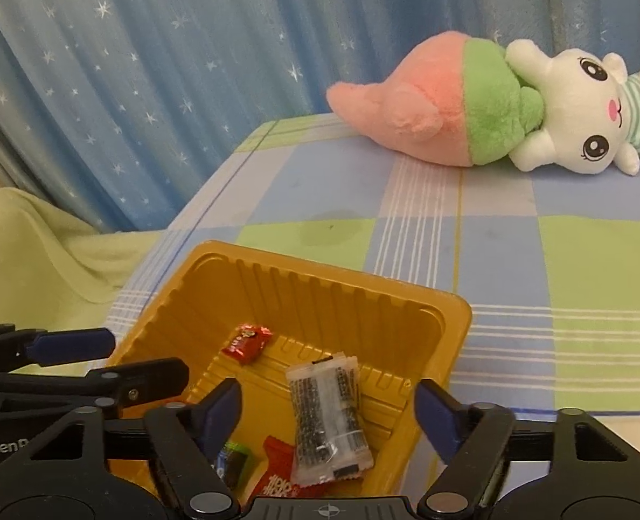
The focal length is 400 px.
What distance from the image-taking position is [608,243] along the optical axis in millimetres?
266

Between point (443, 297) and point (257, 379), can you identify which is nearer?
point (443, 297)

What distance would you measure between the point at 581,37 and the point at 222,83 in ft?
1.944

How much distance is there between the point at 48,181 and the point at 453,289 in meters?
1.199

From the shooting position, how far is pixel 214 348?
0.311 meters

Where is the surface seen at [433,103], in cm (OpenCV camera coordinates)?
(9.5, -13.3, 31.4)

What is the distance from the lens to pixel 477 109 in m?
0.309

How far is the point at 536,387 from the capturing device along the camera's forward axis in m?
0.214

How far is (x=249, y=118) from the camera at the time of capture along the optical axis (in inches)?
28.26

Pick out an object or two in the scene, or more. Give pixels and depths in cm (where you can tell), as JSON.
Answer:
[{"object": "clear long packet", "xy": [329, 423]}, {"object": "shared yellow tray", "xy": [307, 283], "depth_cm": 25.6}]

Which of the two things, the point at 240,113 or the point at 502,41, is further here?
the point at 240,113

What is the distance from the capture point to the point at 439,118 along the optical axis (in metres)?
0.295

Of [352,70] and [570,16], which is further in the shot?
[352,70]

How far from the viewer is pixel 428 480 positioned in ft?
0.656

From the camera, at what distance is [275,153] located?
548 millimetres

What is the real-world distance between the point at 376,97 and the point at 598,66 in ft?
0.763

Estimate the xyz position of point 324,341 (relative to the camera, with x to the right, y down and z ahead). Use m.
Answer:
(0.003, 0.057, 0.280)

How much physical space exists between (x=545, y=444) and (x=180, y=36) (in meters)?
0.760
